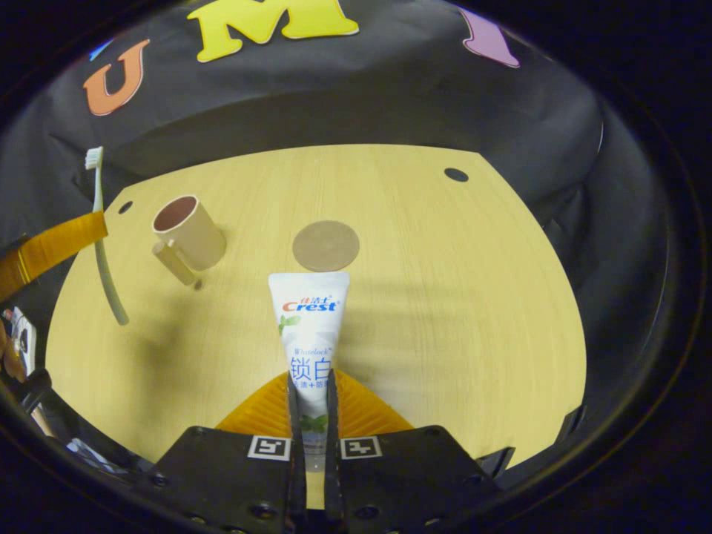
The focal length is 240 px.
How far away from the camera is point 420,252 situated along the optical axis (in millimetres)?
296

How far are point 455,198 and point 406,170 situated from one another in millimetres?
117

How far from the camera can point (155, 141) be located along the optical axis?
334 millimetres

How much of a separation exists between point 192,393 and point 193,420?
3.9 centimetres

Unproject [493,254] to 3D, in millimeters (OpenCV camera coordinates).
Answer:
(197, -20, 297)

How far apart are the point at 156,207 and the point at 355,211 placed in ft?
1.527

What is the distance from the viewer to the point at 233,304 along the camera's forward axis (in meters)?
0.251

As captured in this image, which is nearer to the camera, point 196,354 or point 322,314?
point 322,314

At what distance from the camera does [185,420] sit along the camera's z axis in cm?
15.7

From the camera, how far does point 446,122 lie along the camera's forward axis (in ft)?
1.261

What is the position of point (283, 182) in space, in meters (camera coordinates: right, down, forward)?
(-0.128, -0.179, 0.401)

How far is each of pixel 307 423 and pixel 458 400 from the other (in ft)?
0.549

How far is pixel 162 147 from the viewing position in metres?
0.359

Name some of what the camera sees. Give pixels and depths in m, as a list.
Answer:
- toothpaste [308,326]: 0.127 m

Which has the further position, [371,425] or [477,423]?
[477,423]

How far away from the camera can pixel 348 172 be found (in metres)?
0.413

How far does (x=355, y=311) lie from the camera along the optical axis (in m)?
0.249

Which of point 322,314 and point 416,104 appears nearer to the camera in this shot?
point 322,314
